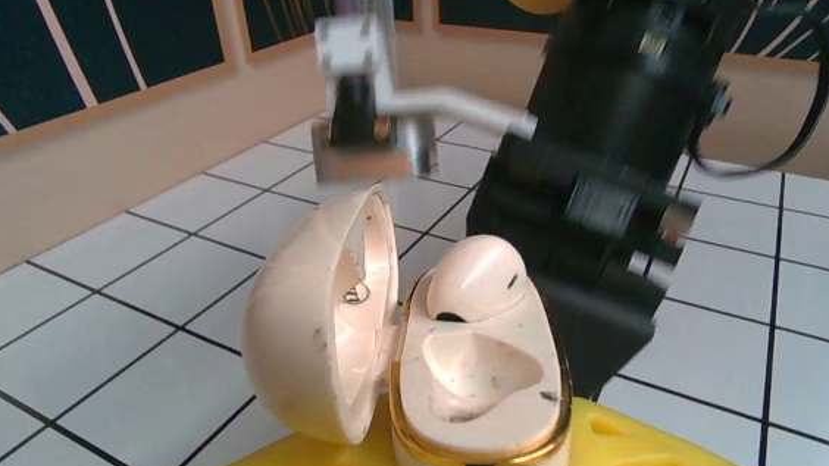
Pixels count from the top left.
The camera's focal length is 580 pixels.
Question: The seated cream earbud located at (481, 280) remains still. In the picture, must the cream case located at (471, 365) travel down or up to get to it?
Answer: up

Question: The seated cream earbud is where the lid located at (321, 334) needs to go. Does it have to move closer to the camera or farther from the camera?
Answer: farther

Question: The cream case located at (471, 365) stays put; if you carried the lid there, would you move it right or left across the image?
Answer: right

